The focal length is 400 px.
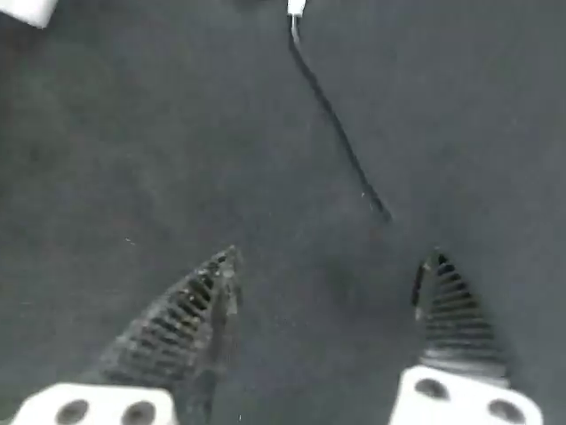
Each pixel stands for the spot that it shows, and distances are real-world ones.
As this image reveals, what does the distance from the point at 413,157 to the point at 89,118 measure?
0.180m

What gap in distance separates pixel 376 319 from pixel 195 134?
6.16 inches

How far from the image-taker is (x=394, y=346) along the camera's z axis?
262mm

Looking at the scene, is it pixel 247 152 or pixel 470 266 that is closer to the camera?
pixel 247 152

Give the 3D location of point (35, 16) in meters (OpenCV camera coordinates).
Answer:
(-0.116, -0.092, 0.186)

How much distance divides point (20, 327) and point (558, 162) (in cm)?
33.5

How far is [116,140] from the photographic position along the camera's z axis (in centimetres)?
20.5

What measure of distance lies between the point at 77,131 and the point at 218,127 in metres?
0.069

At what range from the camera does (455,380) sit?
0.078 metres

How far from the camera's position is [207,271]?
4.50 inches

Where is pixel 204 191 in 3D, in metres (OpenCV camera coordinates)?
(-0.043, -0.011, 0.219)

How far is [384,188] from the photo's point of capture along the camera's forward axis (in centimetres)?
24.2

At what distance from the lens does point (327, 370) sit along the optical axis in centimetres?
25.3

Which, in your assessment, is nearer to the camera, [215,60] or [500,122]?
[215,60]

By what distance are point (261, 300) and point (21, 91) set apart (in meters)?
0.163

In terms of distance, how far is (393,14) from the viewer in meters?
0.226

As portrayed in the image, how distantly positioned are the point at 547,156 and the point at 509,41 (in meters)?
0.078

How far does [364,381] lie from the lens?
26.1 cm

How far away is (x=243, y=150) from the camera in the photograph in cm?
22.0

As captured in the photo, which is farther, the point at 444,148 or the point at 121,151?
the point at 444,148

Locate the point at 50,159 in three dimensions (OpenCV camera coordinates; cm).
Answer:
(-11.5, -2.6, 19.9)
